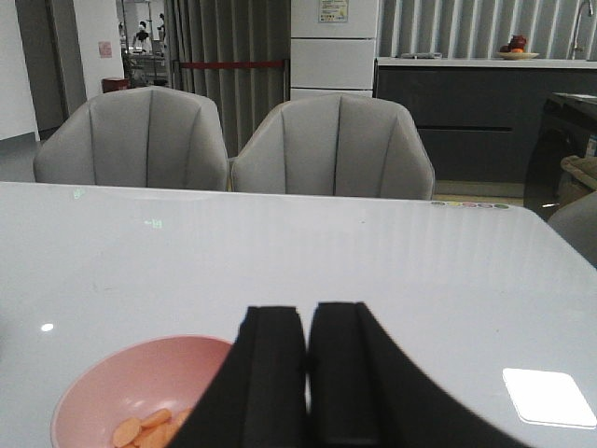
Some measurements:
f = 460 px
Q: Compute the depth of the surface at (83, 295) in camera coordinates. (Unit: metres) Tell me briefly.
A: The surface at (83, 295) has a depth from the camera of 0.529 metres.
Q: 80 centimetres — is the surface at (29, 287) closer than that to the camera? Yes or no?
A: yes
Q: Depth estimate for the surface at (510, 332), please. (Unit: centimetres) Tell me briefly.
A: The range from the camera to the surface at (510, 332) is 47.0 centimetres.
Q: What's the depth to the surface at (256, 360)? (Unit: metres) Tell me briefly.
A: Looking through the camera, the surface at (256, 360) is about 0.089 metres away.
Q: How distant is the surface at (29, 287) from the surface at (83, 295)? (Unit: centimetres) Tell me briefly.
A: Going straight from the surface at (83, 295) to the surface at (29, 287) covers 7.2 centimetres.
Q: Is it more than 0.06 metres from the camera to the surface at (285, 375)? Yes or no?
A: yes
